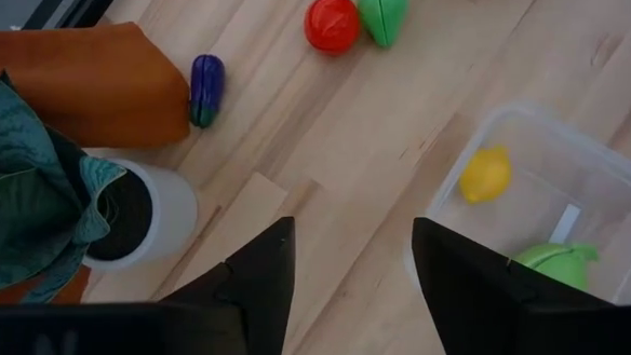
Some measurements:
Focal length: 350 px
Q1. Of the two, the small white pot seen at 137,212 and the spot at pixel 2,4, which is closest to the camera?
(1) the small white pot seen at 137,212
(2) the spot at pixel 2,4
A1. (1) the small white pot seen at 137,212

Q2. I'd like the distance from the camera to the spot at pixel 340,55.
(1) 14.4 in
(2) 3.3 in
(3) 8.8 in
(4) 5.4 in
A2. (1) 14.4 in

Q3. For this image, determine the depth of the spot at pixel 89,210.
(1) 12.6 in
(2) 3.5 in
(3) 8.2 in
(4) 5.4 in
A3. (3) 8.2 in

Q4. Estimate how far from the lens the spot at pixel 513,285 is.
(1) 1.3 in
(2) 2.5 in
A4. (2) 2.5 in

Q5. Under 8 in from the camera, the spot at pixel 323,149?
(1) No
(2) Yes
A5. (1) No

